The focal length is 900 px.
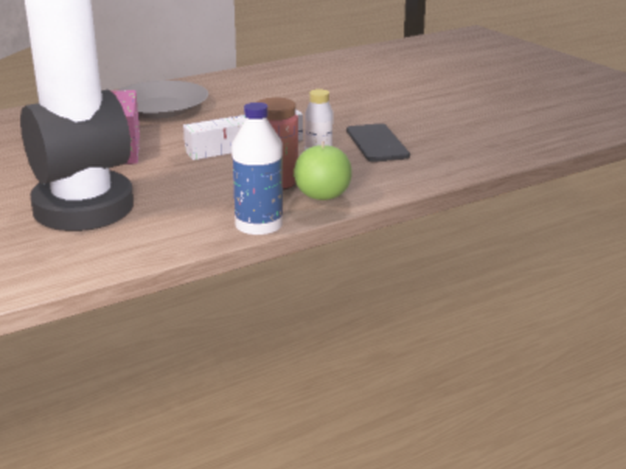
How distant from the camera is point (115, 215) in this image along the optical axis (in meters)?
1.204

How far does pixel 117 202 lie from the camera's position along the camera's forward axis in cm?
120.0

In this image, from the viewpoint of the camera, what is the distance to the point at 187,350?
2.184 meters

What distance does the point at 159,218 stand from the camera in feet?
4.023

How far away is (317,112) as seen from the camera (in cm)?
137.6

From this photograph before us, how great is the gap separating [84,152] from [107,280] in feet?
0.613

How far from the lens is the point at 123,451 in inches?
73.36

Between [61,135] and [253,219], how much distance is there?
0.269m

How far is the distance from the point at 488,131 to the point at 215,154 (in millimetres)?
459

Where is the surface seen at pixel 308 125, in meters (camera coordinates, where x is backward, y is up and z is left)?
(-1.391, 0.169, 0.008)

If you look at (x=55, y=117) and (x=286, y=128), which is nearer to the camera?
(x=55, y=117)

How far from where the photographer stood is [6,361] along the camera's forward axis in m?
2.136

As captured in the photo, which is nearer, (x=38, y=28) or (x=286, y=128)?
(x=38, y=28)

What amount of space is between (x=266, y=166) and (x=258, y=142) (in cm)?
3.4

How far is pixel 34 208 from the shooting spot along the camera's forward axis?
1199 mm

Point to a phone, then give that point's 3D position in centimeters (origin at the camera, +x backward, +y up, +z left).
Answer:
(378, 142), at (-145.2, 14.9, -10.4)

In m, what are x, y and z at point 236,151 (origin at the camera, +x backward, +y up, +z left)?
(-1.143, 0.106, 0.097)

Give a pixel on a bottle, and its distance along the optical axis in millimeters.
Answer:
(257, 174), 1145 millimeters

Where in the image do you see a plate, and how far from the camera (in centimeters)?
(166,98), 165.8 centimeters
